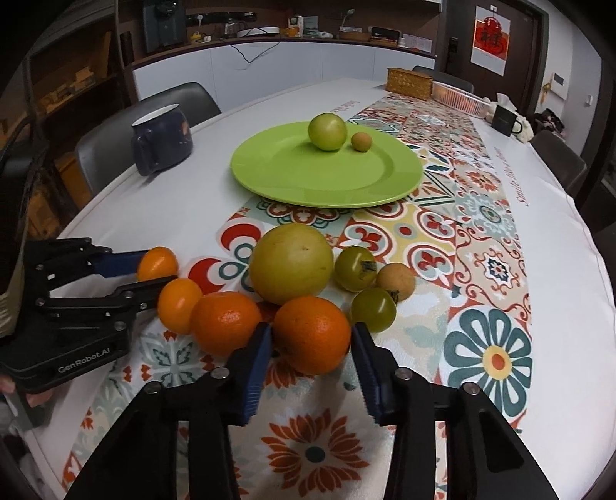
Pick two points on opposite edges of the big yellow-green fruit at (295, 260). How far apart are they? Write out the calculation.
True size ≈ 4.9 cm
Edge pixels: (248, 274), (332, 250)
Size in the image = sqrt((332 - 248)^2 + (274 - 250)^2) = 87 px
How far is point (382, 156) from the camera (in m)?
0.269
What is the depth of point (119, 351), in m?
0.082
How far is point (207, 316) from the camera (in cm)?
11.1
